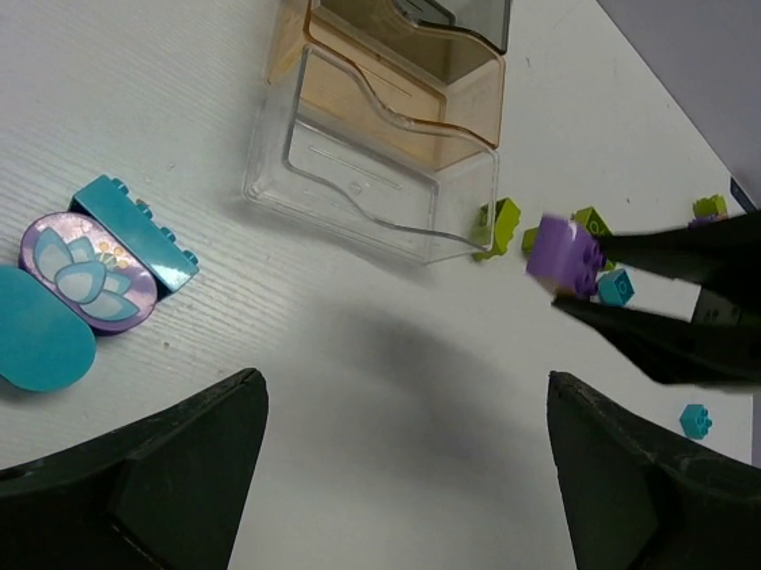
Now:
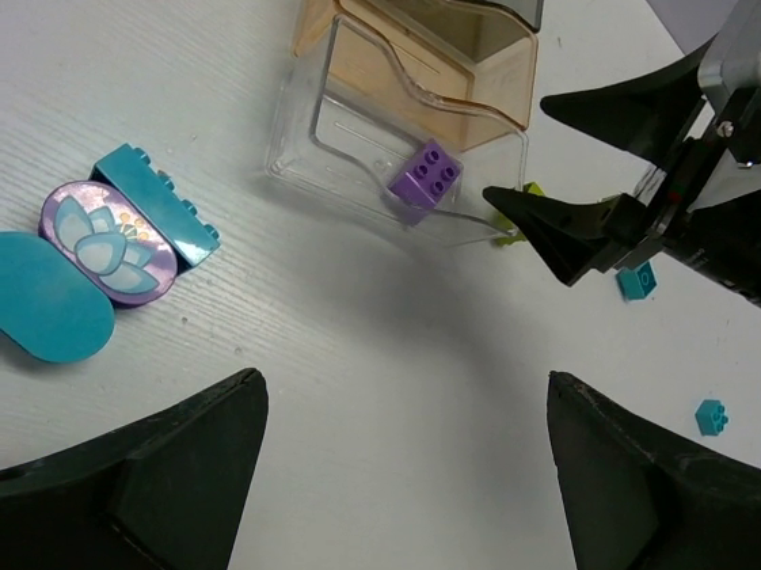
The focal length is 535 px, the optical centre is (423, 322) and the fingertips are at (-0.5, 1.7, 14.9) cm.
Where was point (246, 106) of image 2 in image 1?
[222, 134]
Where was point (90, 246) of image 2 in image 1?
[70, 275]
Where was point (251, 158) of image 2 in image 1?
[228, 183]
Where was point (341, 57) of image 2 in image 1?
[313, 84]
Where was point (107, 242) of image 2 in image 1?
[87, 271]
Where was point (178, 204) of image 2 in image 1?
[157, 232]
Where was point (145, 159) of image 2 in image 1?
[123, 189]
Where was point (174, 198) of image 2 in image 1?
[153, 226]
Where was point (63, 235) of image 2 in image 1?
[42, 266]
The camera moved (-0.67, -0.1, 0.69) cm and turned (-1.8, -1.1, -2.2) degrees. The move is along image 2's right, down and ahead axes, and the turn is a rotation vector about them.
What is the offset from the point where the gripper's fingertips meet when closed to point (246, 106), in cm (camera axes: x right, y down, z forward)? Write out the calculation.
In image 1: (222, 134)
Lens distortion: small
With the camera's turn undone = (222, 134) rotated by (1.8, 1.1, 2.2) degrees = (239, 109)
Shift in x = 239 - 246 = -7 px, too small to triangulate
Depth ≈ 32.2 cm
Right of the camera ≈ -10.8 cm
Down from the camera ≈ -13.2 cm
From the fingertips = (right, down, depth) - fingertips = (-10.8, -13.2, 32.2) - (-0.5, 1.7, 14.9) = (-10.3, -14.9, 17.3) cm
Is that point where the fingertips would close? no
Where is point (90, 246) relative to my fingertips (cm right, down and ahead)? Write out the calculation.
In image 1: (70, 275)
Lens distortion: small
With the camera's turn undone = (70, 275) rotated by (1.8, 1.1, 2.2) degrees = (86, 245)
Shift in x = 86 - 90 = -4 px, too small to triangulate
Depth ≈ 24.0 cm
Right of the camera ≈ -15.2 cm
Down from the camera ≈ -3.5 cm
From the fingertips = (right, down, depth) - fingertips = (-15.2, -3.5, 24.0) - (-0.5, 1.7, 14.9) = (-14.7, -5.2, 9.1) cm
Is that point where the fingertips would close? no
